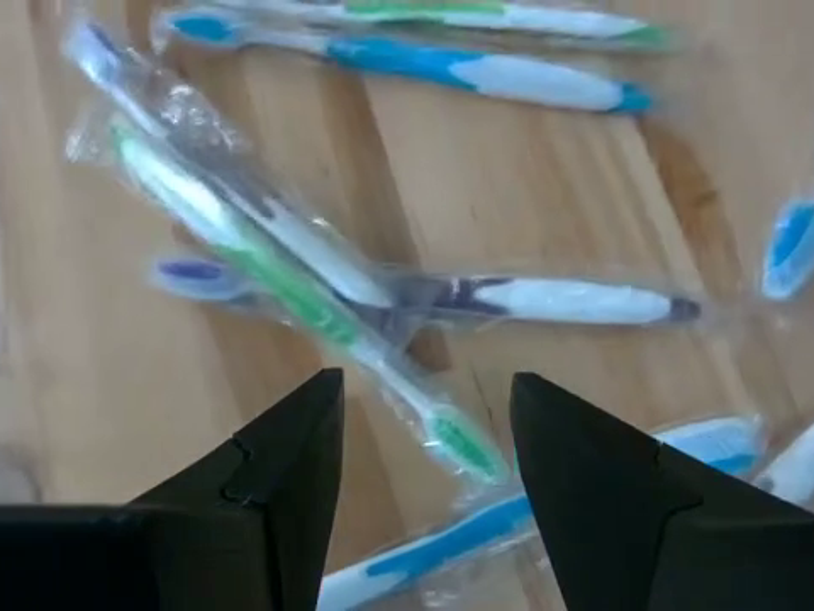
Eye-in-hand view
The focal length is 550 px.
can u tell if the toothbrush at (x=802, y=238) is left or right of gripper -> Right.
how far do the fingers have to go forward to get to the toothbrush at (x=802, y=238)
I need it in centimeters. -> Approximately 6.5 centimeters.
